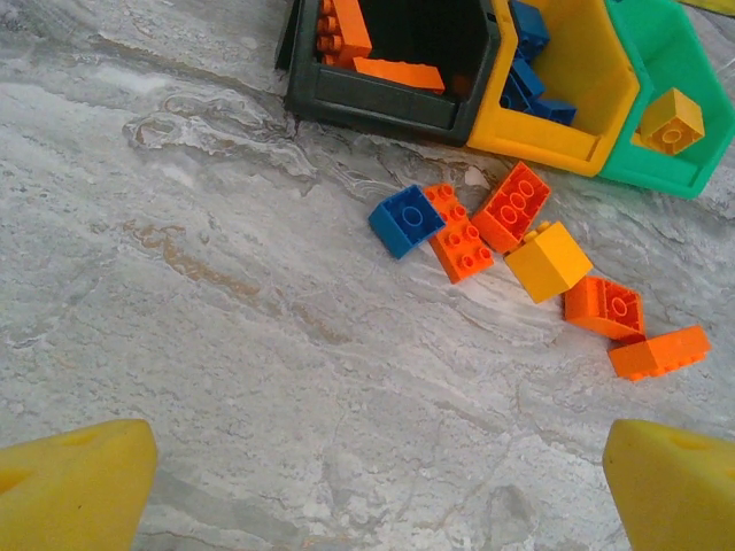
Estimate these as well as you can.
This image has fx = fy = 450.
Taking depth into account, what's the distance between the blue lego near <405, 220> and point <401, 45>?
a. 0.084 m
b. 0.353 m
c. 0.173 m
c

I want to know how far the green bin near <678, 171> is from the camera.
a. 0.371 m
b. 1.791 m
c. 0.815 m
a

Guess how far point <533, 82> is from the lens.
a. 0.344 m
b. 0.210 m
a

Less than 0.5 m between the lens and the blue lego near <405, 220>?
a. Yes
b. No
a

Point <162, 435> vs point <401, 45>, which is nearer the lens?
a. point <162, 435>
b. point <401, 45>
a

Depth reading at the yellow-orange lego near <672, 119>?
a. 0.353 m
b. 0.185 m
a

